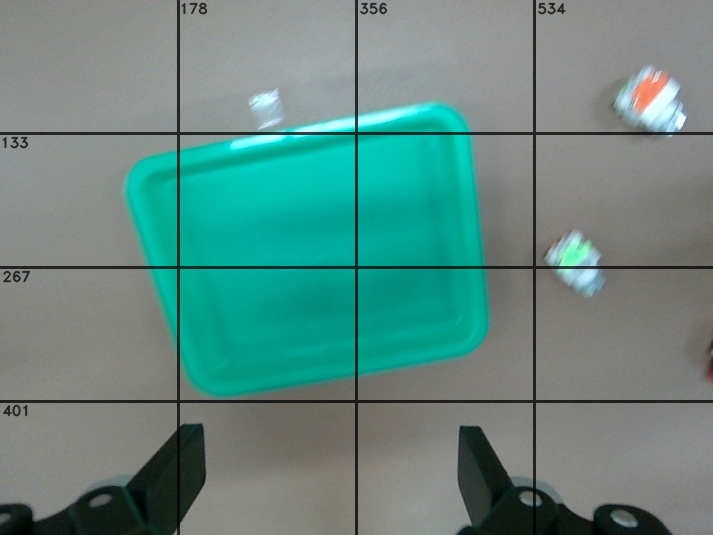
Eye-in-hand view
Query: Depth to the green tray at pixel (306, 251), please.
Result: 18.3 inches
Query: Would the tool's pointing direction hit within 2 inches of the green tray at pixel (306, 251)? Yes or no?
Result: No
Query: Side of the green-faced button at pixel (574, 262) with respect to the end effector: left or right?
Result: Right
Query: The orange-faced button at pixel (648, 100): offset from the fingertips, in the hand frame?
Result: 11.3 inches right; 8.0 inches up; 10.4 inches forward
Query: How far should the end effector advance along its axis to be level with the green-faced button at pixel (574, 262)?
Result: 11.8 inches
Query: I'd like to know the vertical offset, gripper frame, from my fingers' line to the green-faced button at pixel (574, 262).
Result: 1.8 inches up
